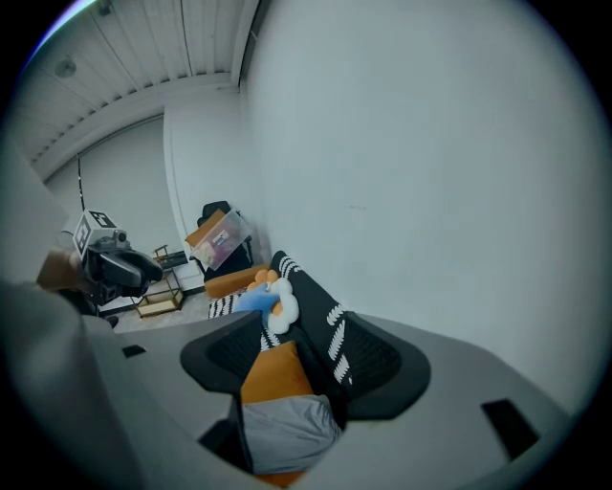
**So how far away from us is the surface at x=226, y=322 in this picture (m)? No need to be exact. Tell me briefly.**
I'd estimate 0.06m.

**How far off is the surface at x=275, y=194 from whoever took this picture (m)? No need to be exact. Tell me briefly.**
It's 1.02m away.

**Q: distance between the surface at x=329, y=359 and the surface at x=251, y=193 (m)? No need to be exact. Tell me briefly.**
That's roughly 1.79m.

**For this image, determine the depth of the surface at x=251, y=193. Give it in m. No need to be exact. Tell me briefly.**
Approximately 1.68m.

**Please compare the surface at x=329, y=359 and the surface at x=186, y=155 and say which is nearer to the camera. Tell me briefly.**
The surface at x=329, y=359 is closer.

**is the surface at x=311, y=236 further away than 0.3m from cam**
yes

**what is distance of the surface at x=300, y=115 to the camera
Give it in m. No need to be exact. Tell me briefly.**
Roughly 0.49m from the viewpoint.

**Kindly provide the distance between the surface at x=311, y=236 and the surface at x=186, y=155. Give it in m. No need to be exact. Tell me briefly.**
approx 1.79m

